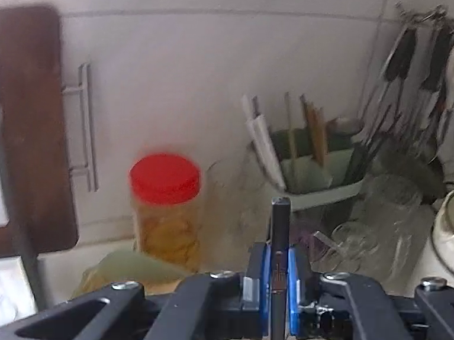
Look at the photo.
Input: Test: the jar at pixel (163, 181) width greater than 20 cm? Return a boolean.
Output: false
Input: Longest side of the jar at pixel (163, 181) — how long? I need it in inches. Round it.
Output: 6
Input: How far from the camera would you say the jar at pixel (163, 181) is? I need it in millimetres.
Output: 546
